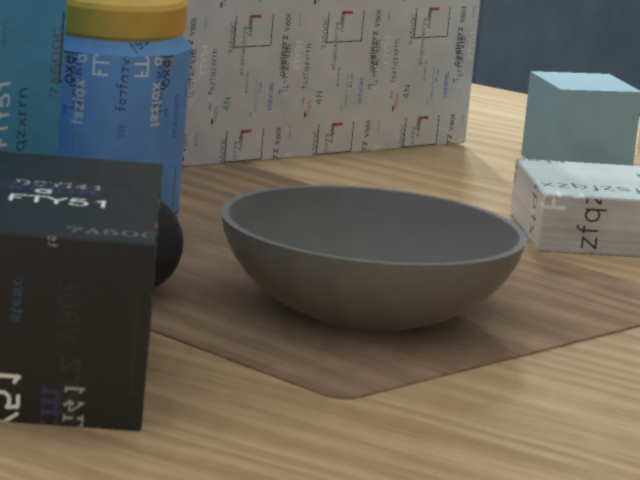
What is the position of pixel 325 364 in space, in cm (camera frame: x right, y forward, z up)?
(0.2, 95.6, -4.6)

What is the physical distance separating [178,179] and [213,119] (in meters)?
0.145

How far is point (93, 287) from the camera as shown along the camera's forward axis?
2.798ft

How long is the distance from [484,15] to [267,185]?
4.939ft

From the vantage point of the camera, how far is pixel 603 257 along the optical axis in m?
1.150

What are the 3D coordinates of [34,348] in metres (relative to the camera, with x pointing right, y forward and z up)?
(-0.095, 0.858, -0.036)

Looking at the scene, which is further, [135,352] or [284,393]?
[284,393]

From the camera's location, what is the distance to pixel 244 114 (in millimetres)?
1256

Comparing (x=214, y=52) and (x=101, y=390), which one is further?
(x=214, y=52)

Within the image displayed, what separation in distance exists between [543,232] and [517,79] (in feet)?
5.359

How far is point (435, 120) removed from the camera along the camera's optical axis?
4.378ft

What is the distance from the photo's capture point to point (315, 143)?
1.288 meters

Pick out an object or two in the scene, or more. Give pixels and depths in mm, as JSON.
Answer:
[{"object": "cube", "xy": [580, 118], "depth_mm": 1298}]

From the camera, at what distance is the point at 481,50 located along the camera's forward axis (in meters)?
2.710

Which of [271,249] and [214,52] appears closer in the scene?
[271,249]

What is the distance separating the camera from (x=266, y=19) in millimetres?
1250

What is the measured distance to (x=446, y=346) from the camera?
992mm

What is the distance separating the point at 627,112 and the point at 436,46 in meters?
0.103
